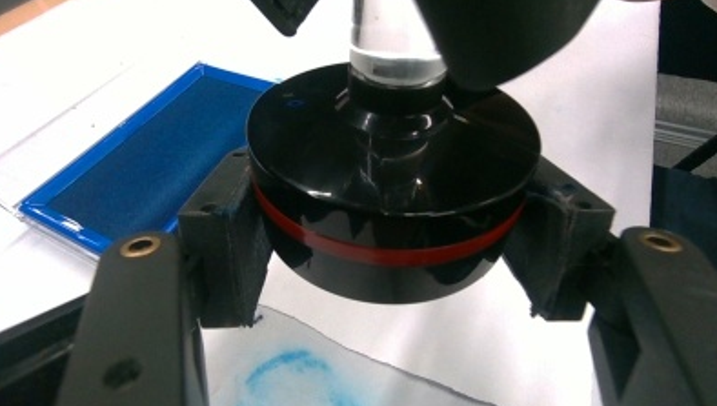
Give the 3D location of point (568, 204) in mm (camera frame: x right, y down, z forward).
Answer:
(41, 0, 77)

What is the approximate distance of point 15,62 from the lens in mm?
312

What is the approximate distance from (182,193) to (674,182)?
321 millimetres

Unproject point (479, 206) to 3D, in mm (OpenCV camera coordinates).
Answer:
(21, 1, 69)

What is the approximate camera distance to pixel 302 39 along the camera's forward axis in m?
0.30

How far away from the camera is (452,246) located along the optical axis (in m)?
0.07

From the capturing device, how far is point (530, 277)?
8.9cm

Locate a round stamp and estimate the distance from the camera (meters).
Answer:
[388, 175], 0.072 meters

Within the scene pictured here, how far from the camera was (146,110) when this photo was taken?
231mm

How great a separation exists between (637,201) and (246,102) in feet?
0.70

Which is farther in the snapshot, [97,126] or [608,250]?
[97,126]

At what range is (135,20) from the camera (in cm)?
34.3

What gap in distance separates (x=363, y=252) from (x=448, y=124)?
3.2 cm

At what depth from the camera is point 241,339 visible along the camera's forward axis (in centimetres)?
15.9

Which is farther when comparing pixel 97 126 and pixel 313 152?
pixel 97 126

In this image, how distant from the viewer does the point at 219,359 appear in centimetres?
15.5

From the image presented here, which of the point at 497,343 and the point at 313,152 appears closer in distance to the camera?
the point at 313,152

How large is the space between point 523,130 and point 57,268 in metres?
0.21
